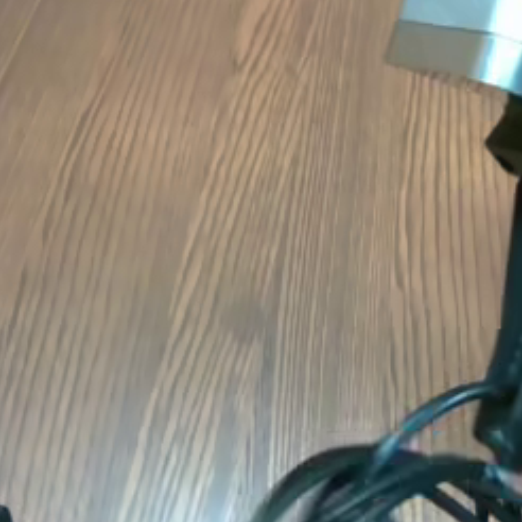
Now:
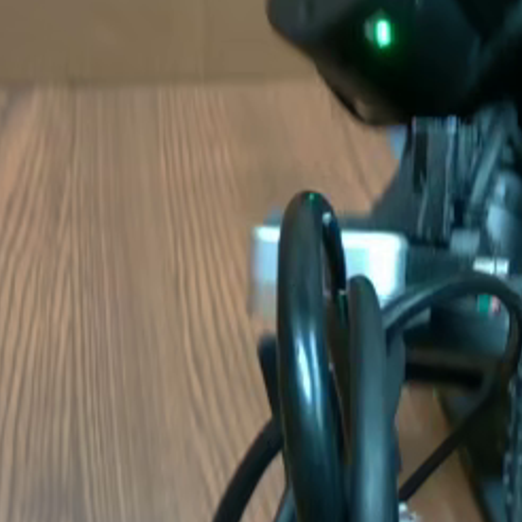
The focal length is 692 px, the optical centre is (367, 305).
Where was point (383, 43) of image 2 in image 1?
moved
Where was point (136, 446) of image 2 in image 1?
[334, 287]
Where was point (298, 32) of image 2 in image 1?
moved
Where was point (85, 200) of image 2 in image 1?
[331, 31]
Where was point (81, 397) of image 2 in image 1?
[292, 228]
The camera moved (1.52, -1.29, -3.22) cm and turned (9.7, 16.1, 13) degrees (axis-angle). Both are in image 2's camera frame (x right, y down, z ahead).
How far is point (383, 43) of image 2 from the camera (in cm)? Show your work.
Match in image 1: it moved, so can't triangulate
Depth by eye: about 21.6 cm
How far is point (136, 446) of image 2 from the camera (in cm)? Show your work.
Match in image 1: (334, 287)
Lens distortion: small
Corrected for the turn = (334, 287) rotated by (-9.7, -16.1, -13) degrees = (141, 439)
Disparity in y = 439 - 446 = -7 px, too small to triangulate
Depth by eye: about 53.0 cm
